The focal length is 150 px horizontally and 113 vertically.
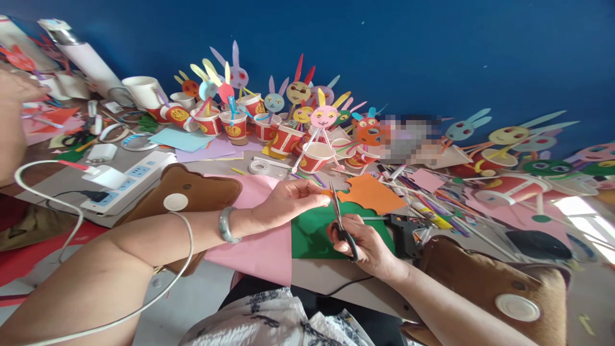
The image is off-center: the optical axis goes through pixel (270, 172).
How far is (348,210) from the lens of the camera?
34.1cm

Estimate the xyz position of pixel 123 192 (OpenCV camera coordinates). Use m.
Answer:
(-0.287, 0.051, 0.298)

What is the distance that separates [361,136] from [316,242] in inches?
11.66

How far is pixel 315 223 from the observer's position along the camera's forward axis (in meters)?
0.31

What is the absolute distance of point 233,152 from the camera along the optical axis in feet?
1.39

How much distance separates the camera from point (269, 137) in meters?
0.44

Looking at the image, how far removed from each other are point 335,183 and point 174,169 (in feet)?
1.19

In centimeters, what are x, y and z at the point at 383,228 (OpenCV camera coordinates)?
(23.5, 15.6, 31.9)

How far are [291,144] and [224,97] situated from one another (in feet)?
0.68

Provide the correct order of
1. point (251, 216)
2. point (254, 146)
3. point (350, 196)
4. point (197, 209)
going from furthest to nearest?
point (254, 146)
point (350, 196)
point (197, 209)
point (251, 216)

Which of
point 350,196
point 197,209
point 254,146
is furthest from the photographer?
point 254,146

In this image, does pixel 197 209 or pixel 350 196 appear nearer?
pixel 197 209

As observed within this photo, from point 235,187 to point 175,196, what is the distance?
0.340 ft

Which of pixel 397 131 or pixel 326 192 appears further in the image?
pixel 397 131

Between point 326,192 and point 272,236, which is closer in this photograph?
point 326,192

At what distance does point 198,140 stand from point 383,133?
0.50 metres

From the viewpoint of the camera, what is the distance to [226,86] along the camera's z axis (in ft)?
1.11

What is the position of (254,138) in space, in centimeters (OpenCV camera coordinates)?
(-5.1, -13.8, 46.9)

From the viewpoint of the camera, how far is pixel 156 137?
0.43m

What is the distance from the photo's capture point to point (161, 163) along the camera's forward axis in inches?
13.64

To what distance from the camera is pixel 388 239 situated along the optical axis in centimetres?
30.6

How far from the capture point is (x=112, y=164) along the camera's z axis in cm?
36.8

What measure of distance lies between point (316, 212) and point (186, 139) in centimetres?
42.7
